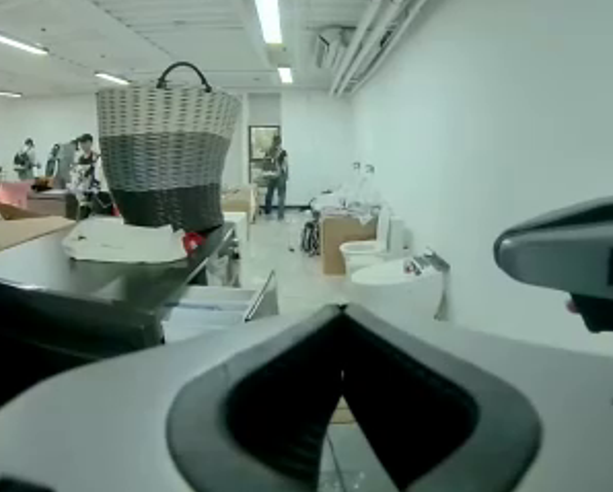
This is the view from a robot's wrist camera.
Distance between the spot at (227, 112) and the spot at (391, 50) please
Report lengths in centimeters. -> Roughly 302.5 centimeters.
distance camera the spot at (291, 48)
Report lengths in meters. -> About 3.573 meters.
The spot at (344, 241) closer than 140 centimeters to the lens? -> No
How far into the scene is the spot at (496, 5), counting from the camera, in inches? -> Around 45.0 inches.
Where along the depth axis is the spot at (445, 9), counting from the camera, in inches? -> The spot at (445, 9) sits about 66.4 inches away.
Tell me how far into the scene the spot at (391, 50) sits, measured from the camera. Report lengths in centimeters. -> 294.6 centimeters or so.
